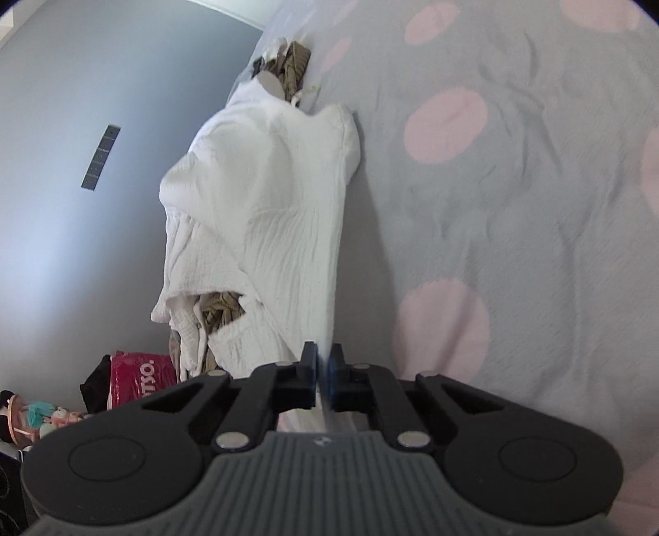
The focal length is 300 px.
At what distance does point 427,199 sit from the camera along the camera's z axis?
180 millimetres

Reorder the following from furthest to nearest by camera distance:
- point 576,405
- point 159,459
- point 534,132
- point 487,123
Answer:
point 487,123 → point 534,132 → point 576,405 → point 159,459

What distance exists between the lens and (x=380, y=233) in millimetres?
206

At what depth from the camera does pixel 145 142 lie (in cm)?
152.6

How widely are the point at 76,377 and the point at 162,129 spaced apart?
5.111ft

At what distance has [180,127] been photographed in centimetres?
165.7

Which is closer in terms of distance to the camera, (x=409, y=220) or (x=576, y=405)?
(x=576, y=405)

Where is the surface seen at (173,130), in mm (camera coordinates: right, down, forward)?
(-959, -931, 1630)

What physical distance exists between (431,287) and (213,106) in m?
2.174

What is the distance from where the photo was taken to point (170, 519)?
0.107 feet

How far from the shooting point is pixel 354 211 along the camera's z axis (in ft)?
0.765

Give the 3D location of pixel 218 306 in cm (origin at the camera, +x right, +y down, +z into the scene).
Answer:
(-14.4, 3.9, 40.1)

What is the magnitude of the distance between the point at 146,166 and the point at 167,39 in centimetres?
110.3

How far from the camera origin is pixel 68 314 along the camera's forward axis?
123.0cm

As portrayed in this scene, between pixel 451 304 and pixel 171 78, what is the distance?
2.282m

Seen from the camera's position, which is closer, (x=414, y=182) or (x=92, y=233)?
(x=414, y=182)

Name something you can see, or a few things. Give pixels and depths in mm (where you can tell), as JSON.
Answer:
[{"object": "red package", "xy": [142, 381], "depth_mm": 1026}, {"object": "white crinkled garment", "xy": [263, 215]}]

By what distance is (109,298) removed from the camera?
1395 mm
